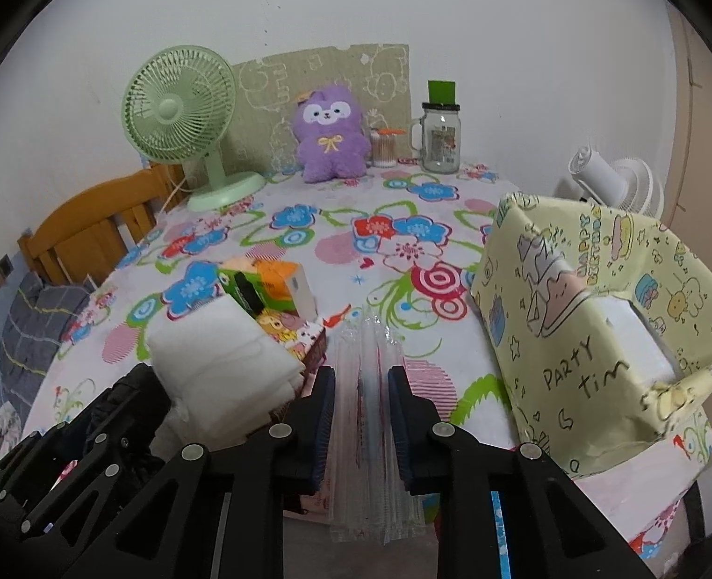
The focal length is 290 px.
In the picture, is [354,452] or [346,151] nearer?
[354,452]

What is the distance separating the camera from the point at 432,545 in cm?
9.8

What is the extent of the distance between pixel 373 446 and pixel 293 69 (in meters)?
0.678

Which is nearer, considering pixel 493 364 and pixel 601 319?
pixel 601 319

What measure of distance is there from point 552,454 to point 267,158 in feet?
2.334

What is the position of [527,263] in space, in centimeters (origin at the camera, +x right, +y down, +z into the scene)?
(8.8, -1.5, 13.0)

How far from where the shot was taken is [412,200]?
41.1 centimetres

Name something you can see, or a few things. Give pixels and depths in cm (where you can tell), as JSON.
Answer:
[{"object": "yellow party-print box", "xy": [596, 338], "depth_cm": 7.6}, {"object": "clear plastic packet", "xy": [369, 357]}, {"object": "cartoon-print box", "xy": [297, 338], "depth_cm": 18.6}]

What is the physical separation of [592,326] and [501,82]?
0.710 meters

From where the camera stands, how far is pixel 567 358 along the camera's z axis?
0.304 ft

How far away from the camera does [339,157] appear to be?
1.605 ft

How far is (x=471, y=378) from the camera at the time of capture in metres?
0.176

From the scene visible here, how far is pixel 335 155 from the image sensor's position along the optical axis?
1.594 ft

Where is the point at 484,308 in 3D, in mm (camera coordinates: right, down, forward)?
(96, 13, 199)

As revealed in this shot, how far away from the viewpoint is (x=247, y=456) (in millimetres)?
61

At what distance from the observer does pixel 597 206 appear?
0.156 metres

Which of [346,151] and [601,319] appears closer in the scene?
[601,319]

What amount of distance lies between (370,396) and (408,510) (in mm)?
54
